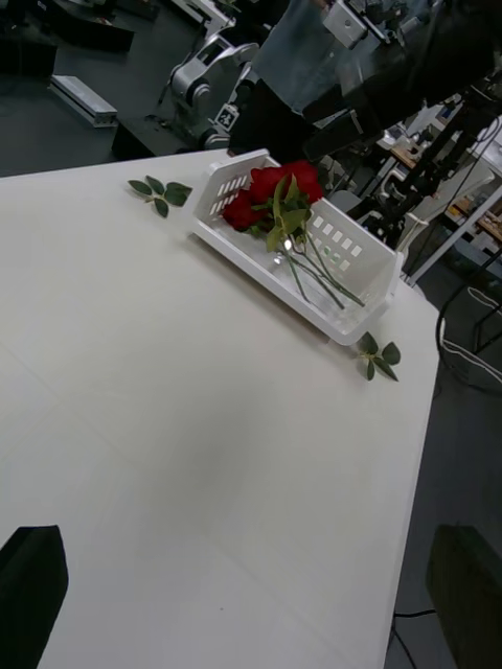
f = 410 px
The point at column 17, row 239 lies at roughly 20.3 inches from the camera.
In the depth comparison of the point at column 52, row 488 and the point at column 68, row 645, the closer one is the point at column 68, row 645.
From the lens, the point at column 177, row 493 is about 15.7 inches away.
